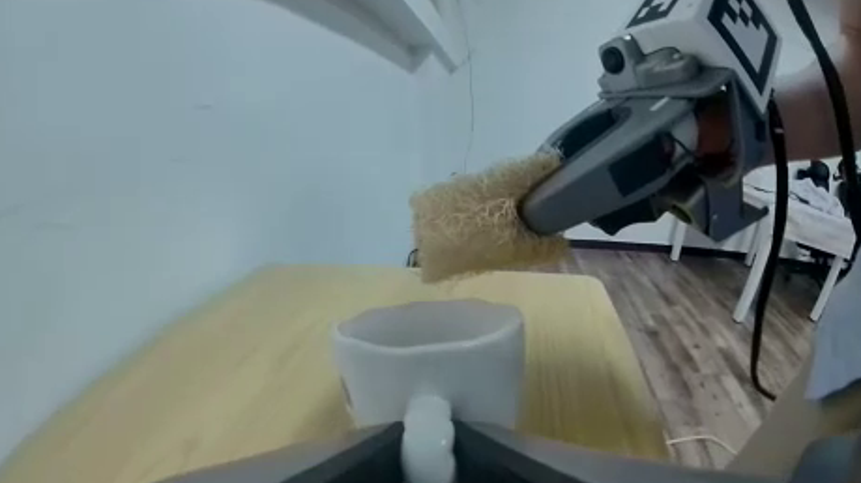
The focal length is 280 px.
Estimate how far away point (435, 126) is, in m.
1.796
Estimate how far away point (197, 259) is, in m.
0.425
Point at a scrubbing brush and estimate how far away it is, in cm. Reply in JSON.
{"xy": [470, 229], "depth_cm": 13.5}
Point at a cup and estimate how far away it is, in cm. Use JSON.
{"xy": [420, 365], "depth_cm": 11.5}
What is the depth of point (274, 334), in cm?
31.8
